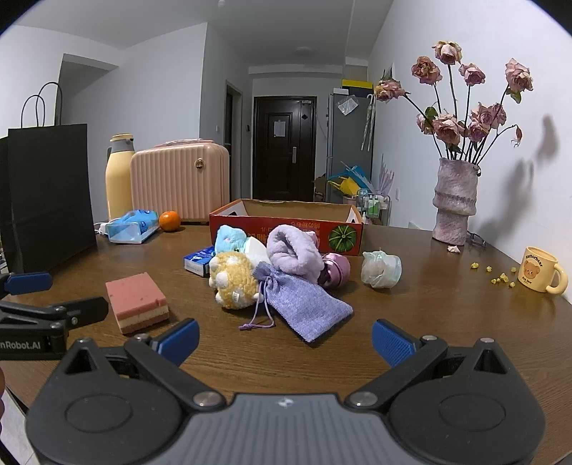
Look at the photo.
Operator: I need to know if point (180, 268) is closer than 0.19 metres to the camera. True or false?
Robot: False.
Operator: Measure the straight-line distance from point (180, 268) to point (97, 313). Roughly is fine.
Robot: roughly 0.3 metres
Operator: Looking at this photo, what's the depth of point (365, 79)? Roughly is fine.
Robot: It's 3.1 metres away.
